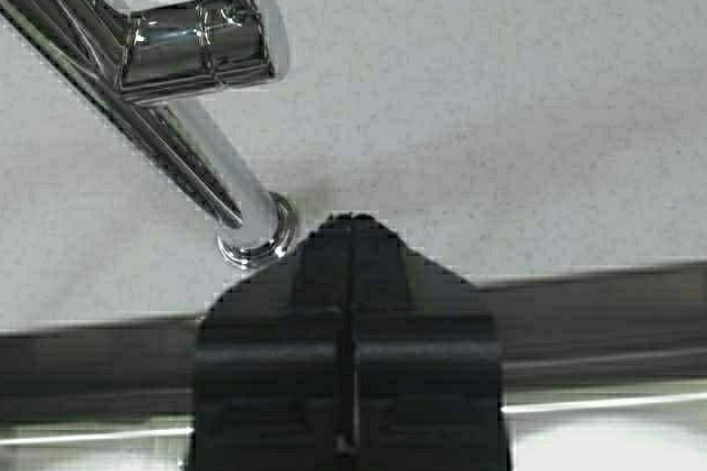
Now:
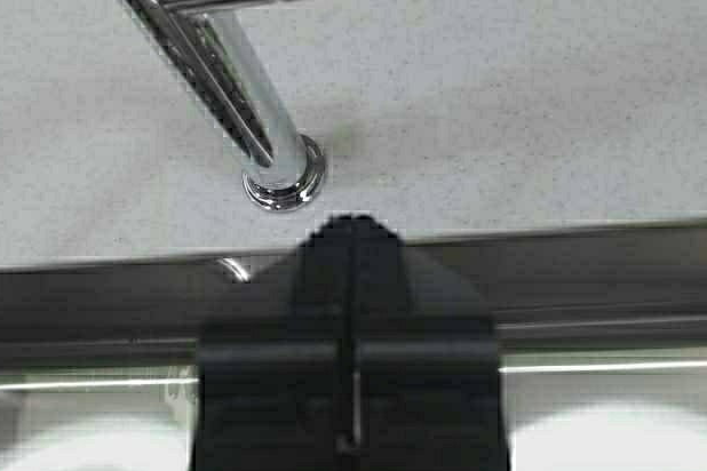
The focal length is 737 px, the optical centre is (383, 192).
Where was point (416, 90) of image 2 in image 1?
[385, 145]
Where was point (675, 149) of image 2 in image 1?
[639, 196]
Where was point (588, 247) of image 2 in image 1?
[558, 296]
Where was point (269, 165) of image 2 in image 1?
[239, 225]
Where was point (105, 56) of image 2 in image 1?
[80, 119]
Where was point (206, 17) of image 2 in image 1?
[163, 103]
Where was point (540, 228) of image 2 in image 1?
[509, 279]
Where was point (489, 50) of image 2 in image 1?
[454, 102]
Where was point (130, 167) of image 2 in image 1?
[107, 230]
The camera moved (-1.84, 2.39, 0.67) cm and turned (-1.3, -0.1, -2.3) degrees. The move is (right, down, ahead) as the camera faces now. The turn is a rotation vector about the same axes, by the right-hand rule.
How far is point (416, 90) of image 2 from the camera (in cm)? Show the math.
In image 1: (385, 145)
Lens distortion: small
Without the rotation = (385, 145) rotated by (1.3, 0.1, 2.3) degrees = (389, 128)
Disparity in y = 128 - 90 = 38 px
Pixels from centre = 128 - 192 = -64 px
Depth = (focal length × move down - pixels from centre × move ahead) / disparity = (737 × 2.39 - (-64) × 0.67) / 38 = (1761.43 - (-42.88)) / 38 = 1804.31 / 38 = 47.5 cm
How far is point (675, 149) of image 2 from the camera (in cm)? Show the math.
In image 1: (639, 196)
Lens distortion: small
Without the rotation = (639, 196) rotated by (1.3, 0.1, 2.3) degrees = (640, 190)
Disparity in y = 190 - 149 = 41 px
Pixels from centre = 190 - 192 = -2 px
Depth = (focal length × move down - pixels from centre × move ahead) / disparity = (737 × 2.39 - (-2) × 0.67) / 41 = (1761.43 - (-1.34)) / 41 = 1762.77 / 41 = 43.0 cm
